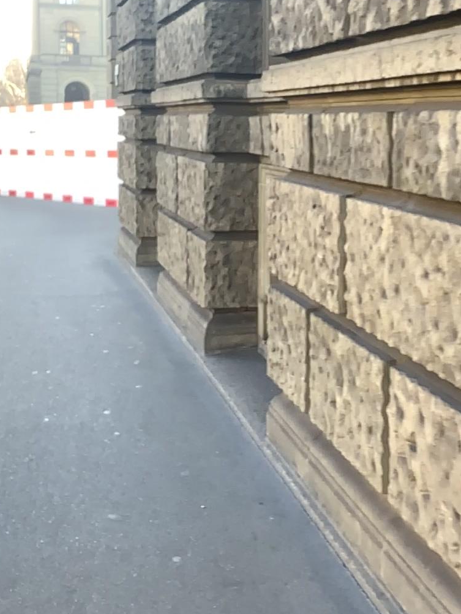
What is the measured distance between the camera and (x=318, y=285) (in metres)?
3.83

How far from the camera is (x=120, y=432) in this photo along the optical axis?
500cm

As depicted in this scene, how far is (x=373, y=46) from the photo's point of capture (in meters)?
3.09

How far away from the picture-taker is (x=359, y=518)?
3550 mm

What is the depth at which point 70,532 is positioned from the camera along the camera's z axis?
3.86 metres

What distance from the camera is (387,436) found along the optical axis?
318 centimetres

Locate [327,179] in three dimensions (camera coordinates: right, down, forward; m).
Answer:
(0.37, -0.48, 3.69)

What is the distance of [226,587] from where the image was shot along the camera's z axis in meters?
3.39

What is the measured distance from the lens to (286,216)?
4.29 m

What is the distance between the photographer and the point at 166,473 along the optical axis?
4.43 metres
